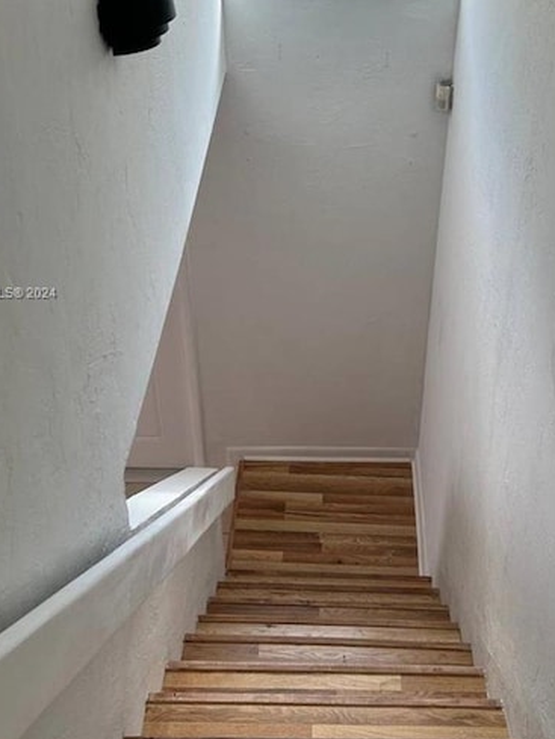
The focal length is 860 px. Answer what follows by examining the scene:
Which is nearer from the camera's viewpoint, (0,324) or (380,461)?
(0,324)

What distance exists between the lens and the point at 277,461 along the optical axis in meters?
5.26

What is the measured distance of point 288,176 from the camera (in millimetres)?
4206

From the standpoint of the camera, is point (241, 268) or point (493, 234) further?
point (241, 268)

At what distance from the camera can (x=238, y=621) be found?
11.4 ft

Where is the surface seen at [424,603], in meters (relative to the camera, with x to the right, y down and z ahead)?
(0.64, 1.00, 3.76)

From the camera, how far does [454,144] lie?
3703 millimetres

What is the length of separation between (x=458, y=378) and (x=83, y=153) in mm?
2114

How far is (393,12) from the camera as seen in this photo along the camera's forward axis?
3657 mm

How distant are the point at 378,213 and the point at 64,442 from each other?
3042mm

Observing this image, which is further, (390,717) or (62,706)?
(390,717)

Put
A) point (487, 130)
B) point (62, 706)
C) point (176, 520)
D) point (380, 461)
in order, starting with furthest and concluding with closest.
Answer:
point (380, 461) > point (487, 130) > point (176, 520) > point (62, 706)

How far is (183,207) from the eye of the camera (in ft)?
8.66

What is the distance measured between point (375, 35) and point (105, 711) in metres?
2.97

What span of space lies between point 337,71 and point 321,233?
2.86 feet

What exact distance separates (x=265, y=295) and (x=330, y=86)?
1.23m

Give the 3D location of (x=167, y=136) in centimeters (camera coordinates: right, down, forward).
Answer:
(-31, -65, 237)

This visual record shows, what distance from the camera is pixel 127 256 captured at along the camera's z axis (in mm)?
1929

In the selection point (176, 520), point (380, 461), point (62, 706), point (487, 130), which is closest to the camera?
point (62, 706)

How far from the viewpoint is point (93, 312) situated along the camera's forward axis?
168cm

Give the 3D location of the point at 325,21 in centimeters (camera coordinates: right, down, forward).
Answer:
(21, -155, 370)

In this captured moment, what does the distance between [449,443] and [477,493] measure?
766mm

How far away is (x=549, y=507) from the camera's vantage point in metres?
1.84
